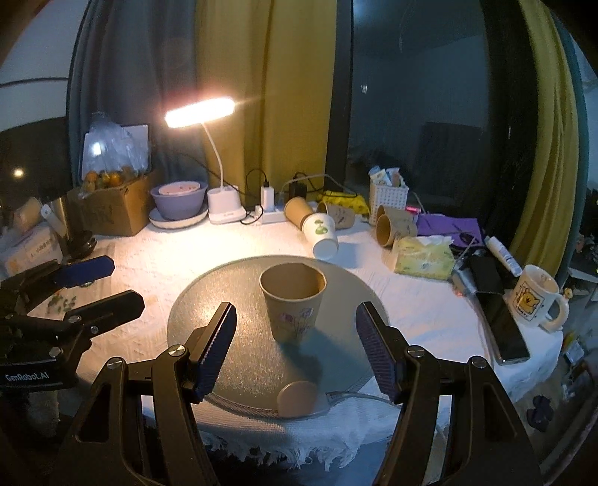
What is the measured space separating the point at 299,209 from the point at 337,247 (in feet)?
0.55

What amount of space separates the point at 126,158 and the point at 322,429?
2.362 feet

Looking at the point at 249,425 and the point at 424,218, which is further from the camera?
the point at 424,218

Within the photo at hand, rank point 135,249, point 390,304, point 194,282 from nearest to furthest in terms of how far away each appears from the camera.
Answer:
point 390,304
point 194,282
point 135,249

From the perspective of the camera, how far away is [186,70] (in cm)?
41.9

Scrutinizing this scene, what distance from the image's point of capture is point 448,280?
0.38 metres

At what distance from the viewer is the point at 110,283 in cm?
32.1

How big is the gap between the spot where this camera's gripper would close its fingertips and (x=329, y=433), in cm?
15.3

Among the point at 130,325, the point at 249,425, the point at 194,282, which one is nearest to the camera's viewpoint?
the point at 249,425

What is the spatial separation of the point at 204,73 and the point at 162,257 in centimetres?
46.3

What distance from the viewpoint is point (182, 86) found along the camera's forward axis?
17.83 inches

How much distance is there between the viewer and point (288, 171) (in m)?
0.62

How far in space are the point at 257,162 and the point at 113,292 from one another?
0.50 meters

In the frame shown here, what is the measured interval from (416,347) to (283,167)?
0.60m

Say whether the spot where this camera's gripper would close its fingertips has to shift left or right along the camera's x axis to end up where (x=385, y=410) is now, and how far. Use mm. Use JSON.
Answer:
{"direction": "right", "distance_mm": 93}

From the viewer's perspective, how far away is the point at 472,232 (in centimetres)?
48.6

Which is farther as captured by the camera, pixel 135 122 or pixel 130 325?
pixel 135 122

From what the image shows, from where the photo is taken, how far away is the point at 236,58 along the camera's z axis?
41.7cm

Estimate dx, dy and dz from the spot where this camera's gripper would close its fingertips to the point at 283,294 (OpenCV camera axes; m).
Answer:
(-0.016, 0.025, 0.150)

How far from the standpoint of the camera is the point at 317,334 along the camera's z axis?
0.28m

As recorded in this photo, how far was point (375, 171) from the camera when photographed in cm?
59.5

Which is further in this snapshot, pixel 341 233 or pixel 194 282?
pixel 341 233

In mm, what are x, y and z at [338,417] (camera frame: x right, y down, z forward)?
(42, 172, 180)

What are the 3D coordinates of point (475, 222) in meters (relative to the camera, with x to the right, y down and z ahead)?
(0.517, -0.062, 0.511)

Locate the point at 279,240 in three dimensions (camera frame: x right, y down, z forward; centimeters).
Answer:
(-3.7, -1.0, 52.1)

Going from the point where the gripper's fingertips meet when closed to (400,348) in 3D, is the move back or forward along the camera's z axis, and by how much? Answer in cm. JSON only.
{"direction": "back", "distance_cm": 5.3}

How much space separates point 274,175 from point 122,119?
541 mm
